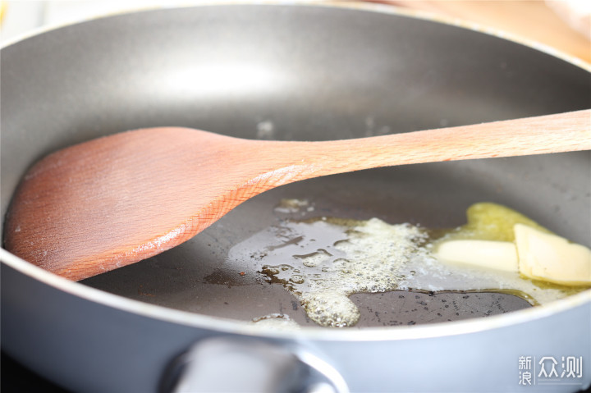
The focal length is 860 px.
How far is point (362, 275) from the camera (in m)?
0.33
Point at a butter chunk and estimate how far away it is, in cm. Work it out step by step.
Pixel: (479, 253)
Edges: (436, 250), (516, 257)
Apparent size = sqrt((516 - 436)^2 + (257 - 250)^2) = 80 px
Actual size ≈ 3.2 cm
Distance = focal length * actual size / apparent size = 860 * 3.2 / 80 = 34.4 cm
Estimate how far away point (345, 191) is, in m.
0.37
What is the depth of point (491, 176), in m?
0.39
